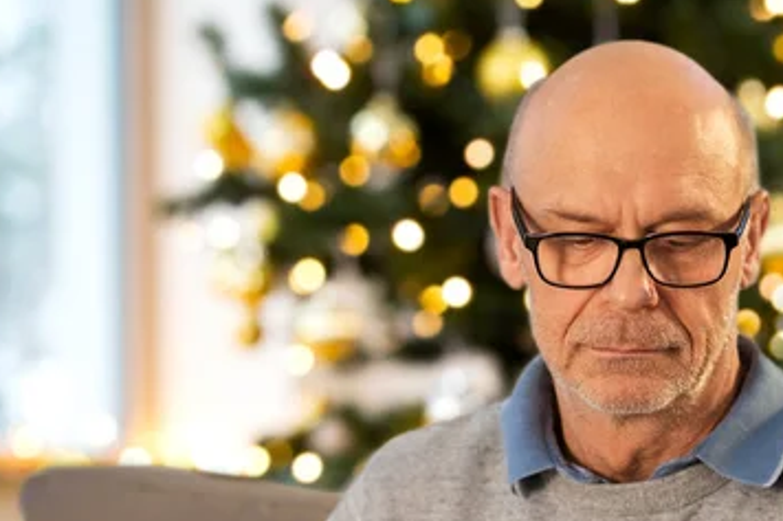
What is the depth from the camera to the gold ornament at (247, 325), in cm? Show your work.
Edges: (249, 309), (249, 346)
Physical span across the view ≈ 7.0 cm
Apparent span = 346 - 309 = 37 px
Focal length ≈ 1780 px
Depth = focal length * physical span / apparent span = 1780 * 7.0 / 37 = 336.8 cm
